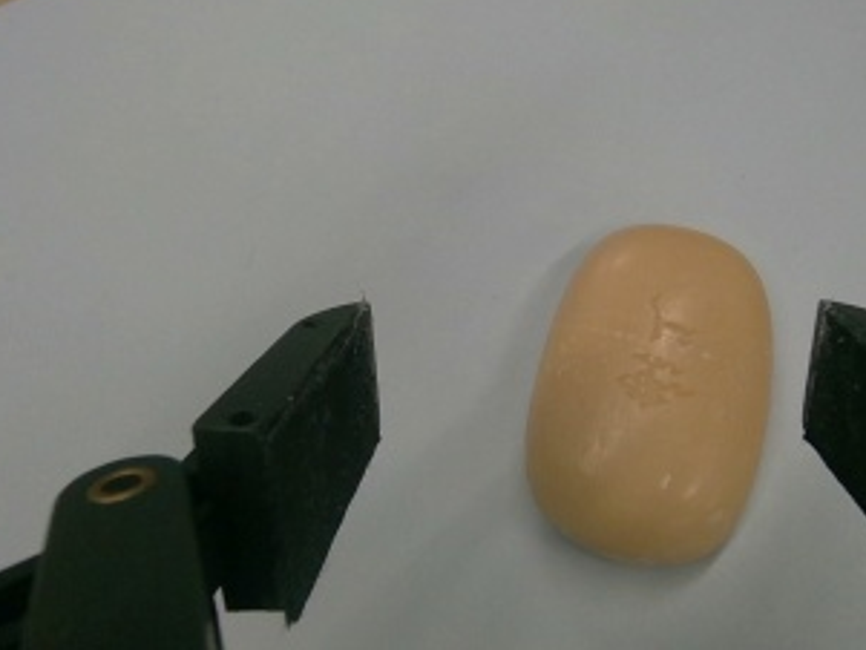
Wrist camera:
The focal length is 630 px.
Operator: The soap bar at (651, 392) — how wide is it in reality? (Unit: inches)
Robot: 2.2 in
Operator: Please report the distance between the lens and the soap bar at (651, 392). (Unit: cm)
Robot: 14.7 cm
